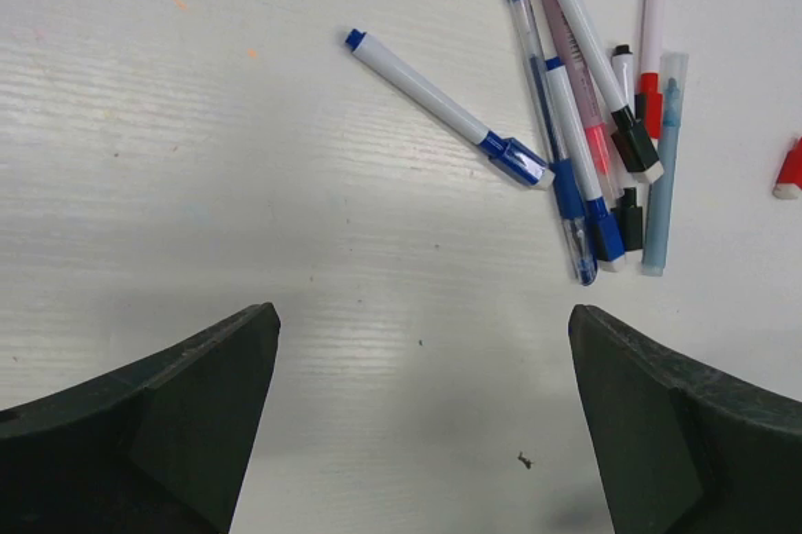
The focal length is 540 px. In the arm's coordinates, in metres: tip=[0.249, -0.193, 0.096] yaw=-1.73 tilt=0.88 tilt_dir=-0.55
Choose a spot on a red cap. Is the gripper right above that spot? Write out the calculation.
Red cap: pixel (795, 172)
Going straight down, the gripper lands at: (344, 277)
Gap right in the picture: about 0.277 m
Gap up in the picture: about 0.048 m
Picture right, in the arm's axes = (cos(yaw), sin(yaw)) = (cos(-1.73), sin(-1.73)) = (-0.159, -0.987)
Picture up, in the arm's axes = (-sin(yaw), cos(yaw)) = (0.987, -0.159)
Move = gap right * picture right + gap up * picture up = 0.277 * (-0.159, -0.987) + 0.048 * (0.987, -0.159) = (0.003, -0.281) m
Goal = tip + move = (0.249, -0.193) + (0.003, -0.281) = (0.252, -0.474) m
Length of the move = sqrt(0.003^2 + (-0.281)^2) = 0.281 m
Lined up (within 0.02 m)? 0.281 >= 0.02, so no
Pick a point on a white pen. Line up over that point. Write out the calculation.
White pen: pixel (509, 153)
Going straight down, the gripper lands at: (344, 277)
Gap right in the picture: about 0.073 m
Gap up in the picture: about 0.053 m
Picture right, in the arm's axes = (cos(yaw), sin(yaw)) = (cos(-1.73), sin(-1.73)) = (-0.159, -0.987)
Picture up, in the arm's axes = (-sin(yaw), cos(yaw)) = (0.987, -0.159)
Move = gap right * picture right + gap up * picture up = 0.073 * (-0.159, -0.987) + 0.053 * (0.987, -0.159) = (0.041, -0.080) m
Goal = tip + move = (0.249, -0.193) + (0.041, -0.080) = (0.290, -0.273) m
Length of the move = sqrt(0.041^2 + (-0.080)^2) = 0.090 m
Lined up before the move (within 0.02 m)? 0.090 >= 0.02, so no
